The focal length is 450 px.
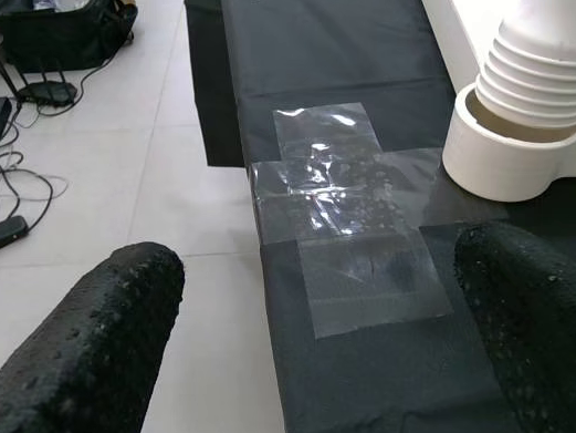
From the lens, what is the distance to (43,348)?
0.062m

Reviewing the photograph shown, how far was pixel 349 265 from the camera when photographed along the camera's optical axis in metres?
0.219

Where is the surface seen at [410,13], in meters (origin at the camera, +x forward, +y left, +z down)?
(0.383, -0.106, -0.175)

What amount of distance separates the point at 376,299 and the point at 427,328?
25mm

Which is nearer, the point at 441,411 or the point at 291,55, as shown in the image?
the point at 441,411

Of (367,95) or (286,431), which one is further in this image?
(367,95)

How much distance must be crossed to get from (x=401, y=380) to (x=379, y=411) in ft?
0.053

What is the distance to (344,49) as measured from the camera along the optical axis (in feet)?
1.150

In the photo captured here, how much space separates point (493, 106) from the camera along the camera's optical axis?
205 mm

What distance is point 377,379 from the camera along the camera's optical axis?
0.183m

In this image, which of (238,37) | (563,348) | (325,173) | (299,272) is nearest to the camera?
(563,348)

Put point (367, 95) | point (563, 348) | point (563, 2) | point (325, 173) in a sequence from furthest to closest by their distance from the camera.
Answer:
point (367, 95), point (325, 173), point (563, 2), point (563, 348)

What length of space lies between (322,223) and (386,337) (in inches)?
2.74

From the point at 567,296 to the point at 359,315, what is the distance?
0.452 ft

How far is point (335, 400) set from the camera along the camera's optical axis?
0.178 metres

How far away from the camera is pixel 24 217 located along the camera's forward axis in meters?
1.110

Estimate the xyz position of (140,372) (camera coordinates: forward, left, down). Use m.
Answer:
(0.077, 0.025, 0.027)

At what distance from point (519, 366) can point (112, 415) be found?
6.7cm

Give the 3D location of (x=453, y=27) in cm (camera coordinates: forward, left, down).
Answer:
(30.4, -11.4, -13.0)

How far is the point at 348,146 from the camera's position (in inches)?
10.85

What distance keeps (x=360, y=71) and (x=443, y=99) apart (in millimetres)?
65

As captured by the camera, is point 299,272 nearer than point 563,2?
No

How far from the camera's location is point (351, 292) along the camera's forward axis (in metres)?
0.209
